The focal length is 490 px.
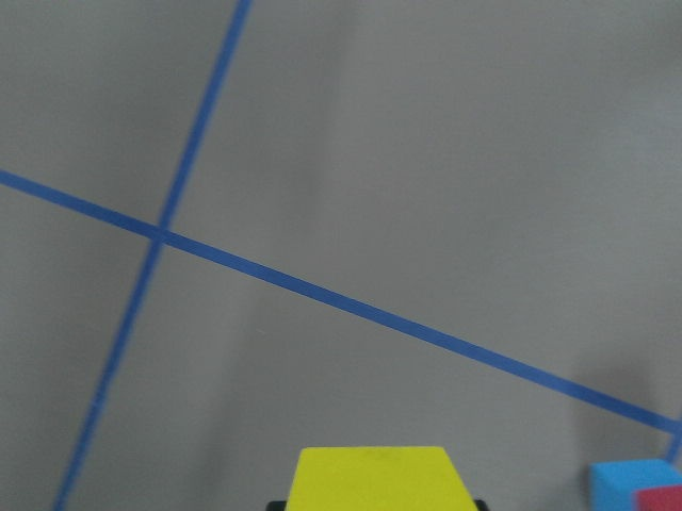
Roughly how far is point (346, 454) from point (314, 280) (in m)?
0.216

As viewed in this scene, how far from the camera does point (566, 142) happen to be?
341 mm

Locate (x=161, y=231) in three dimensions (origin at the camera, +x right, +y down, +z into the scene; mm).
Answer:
(-131, -19, 361)

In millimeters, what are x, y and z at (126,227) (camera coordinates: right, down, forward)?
(-157, -22, 362)

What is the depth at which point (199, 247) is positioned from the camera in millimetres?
360

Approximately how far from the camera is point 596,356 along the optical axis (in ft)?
1.143

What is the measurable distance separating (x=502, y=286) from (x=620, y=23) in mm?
196

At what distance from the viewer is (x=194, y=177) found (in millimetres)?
358

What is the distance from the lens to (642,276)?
1.127 ft

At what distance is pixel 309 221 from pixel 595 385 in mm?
234

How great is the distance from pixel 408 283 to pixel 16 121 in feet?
1.025

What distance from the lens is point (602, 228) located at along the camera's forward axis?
13.52 inches

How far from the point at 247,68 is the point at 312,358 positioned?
21.3 cm

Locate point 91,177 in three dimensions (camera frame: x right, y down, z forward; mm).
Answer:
(-183, -59, 363)

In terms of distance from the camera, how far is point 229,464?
368 mm

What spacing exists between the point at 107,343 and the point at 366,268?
201mm

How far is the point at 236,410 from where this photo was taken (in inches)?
14.39

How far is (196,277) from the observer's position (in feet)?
1.187
